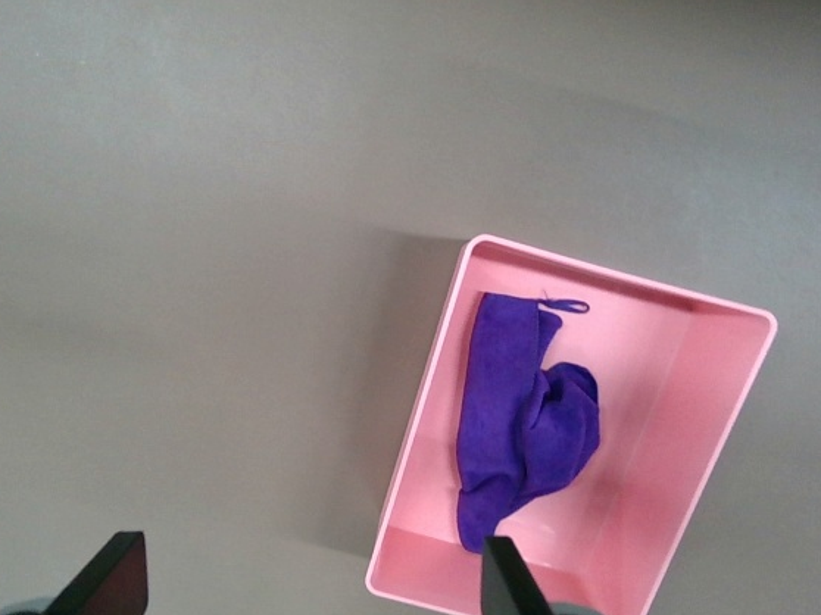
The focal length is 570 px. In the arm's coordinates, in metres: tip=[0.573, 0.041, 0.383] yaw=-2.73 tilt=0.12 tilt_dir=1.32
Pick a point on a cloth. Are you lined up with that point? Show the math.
Cloth: pixel (528, 420)
Spot straight below the gripper: (371, 319)
Error right in the picture ≈ 0.141 m
Error up in the picture ≈ -0.084 m
Picture right, in the arm's axes = (cos(yaw), sin(yaw)) = (cos(-2.73), sin(-2.73)) = (-0.916, -0.400)
Picture up, in the arm's axes = (-sin(yaw), cos(yaw)) = (0.400, -0.916)
Move = error right × picture right + error up × picture up = 0.141 × (-0.916, -0.400) + (-0.084) × (0.400, -0.916) = (-0.163, 0.021) m
Target = tip + move = (0.573, 0.041) + (-0.163, 0.021) = (0.410, 0.062) m
Length of the move = √((-0.163)² + 0.021²) = 0.164 m
Lined up (within 0.02 m)? 0.164 ≥ 0.02, so no
